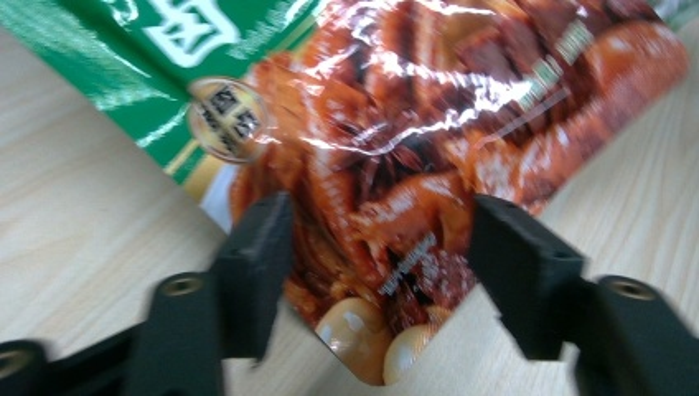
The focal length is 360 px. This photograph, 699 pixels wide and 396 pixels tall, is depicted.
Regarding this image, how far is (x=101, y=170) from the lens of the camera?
0.446 ft

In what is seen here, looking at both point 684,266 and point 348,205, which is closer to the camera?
point 348,205

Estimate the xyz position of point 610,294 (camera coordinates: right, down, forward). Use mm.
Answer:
(46, 17, 62)

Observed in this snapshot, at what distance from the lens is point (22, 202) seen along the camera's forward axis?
12.6cm

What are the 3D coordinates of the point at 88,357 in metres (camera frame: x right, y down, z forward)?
(-0.041, 0.025, 0.056)

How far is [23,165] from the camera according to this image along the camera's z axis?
0.439 ft

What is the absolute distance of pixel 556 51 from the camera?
10.4cm

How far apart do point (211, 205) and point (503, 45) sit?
0.092 metres

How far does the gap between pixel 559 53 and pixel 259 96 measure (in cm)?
8.7

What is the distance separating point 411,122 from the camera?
0.308 ft

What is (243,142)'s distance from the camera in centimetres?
8.8

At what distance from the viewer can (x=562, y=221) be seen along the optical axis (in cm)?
14.6

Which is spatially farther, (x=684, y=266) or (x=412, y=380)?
(x=684, y=266)

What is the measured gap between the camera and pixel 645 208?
6.05 inches

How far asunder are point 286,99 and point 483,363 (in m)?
0.101

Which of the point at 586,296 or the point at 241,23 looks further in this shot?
the point at 241,23

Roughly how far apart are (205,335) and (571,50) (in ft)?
0.393

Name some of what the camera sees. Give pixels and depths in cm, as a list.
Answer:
- red snack packet [460, 141]: 9.7 cm
